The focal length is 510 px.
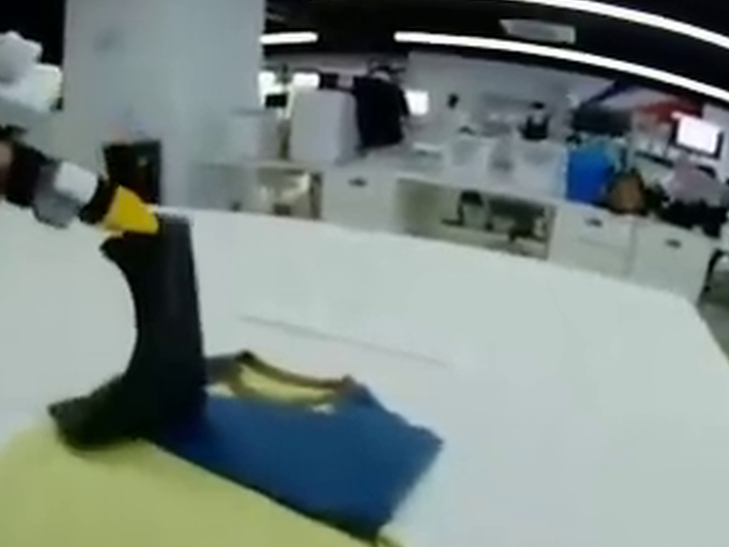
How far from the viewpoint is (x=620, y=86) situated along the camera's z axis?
5.993 meters

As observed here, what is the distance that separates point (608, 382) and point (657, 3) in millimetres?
5242

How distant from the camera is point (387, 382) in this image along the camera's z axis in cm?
55.8

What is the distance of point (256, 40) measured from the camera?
347.4 centimetres

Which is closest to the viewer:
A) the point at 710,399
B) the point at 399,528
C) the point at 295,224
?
the point at 399,528

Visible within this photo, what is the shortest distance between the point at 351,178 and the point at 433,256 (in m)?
1.614

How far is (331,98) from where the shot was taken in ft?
8.626

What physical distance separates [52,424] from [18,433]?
0.126ft

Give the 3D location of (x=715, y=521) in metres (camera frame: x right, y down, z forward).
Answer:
(0.326, 0.205, 0.349)

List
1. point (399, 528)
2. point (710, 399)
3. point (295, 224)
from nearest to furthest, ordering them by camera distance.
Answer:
point (399, 528)
point (710, 399)
point (295, 224)

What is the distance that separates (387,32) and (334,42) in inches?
29.98

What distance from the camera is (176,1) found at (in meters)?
2.678

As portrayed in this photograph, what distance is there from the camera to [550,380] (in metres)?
0.591

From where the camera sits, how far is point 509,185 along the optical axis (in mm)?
2464

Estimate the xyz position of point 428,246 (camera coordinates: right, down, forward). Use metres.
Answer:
(0.145, -0.062, 1.166)

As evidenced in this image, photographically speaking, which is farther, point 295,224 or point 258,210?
point 258,210

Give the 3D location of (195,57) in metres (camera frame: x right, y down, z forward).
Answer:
(-1.026, -1.409, 2.950)

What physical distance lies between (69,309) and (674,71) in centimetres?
706.8

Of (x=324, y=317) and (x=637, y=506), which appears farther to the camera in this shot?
(x=324, y=317)

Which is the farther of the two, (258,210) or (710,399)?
(258,210)

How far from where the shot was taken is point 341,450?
0.420 meters

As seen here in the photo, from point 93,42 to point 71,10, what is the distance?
0.382 meters

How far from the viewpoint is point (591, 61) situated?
234.31 inches
